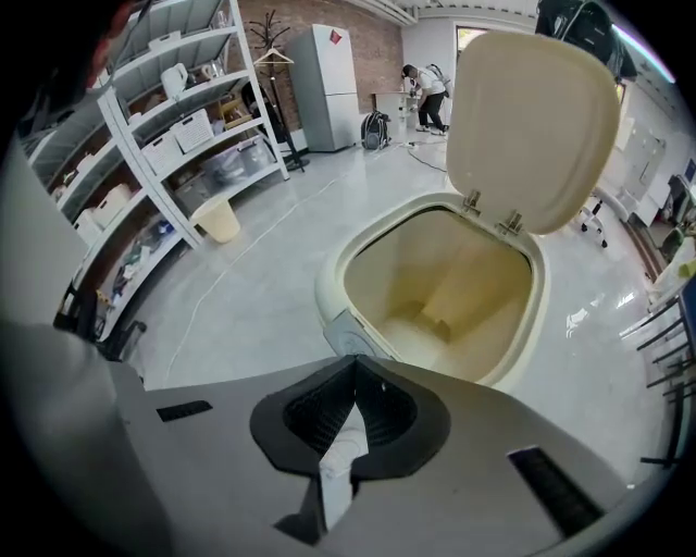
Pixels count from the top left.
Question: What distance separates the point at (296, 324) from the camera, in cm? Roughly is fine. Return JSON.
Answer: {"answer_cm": 56}

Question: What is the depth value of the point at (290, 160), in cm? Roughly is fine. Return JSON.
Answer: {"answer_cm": 177}

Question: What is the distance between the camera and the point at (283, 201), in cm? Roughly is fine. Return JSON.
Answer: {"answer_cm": 112}

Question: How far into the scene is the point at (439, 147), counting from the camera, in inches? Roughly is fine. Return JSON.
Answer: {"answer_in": 65}

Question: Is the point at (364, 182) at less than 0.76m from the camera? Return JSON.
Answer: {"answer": false}

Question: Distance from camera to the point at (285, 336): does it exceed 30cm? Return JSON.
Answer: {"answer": true}

